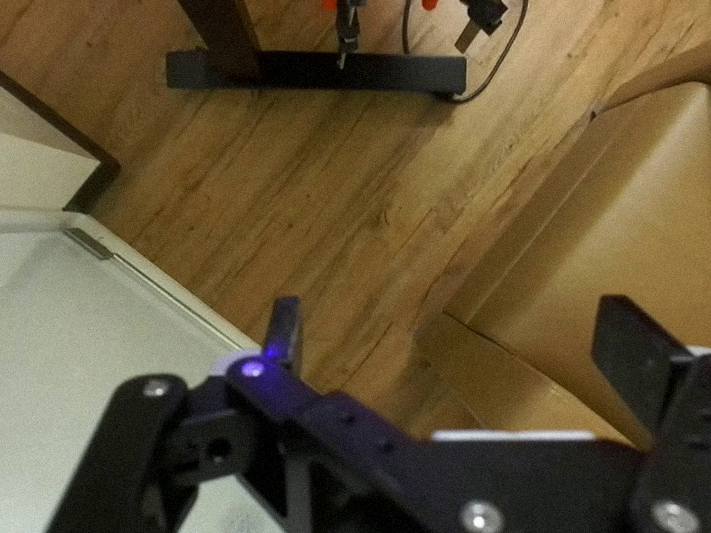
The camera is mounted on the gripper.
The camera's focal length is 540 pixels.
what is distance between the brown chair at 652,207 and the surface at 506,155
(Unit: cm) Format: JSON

{"result_cm": 54.0}

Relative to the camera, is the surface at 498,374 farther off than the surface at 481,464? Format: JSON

{"result": true}

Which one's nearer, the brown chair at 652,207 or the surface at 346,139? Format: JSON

{"result": "brown chair at 652,207"}

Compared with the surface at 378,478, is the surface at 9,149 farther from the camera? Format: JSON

{"result": true}

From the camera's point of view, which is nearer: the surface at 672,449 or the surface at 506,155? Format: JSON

{"result": "surface at 672,449"}

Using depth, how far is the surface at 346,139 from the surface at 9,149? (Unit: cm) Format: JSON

{"result_cm": 73.5}

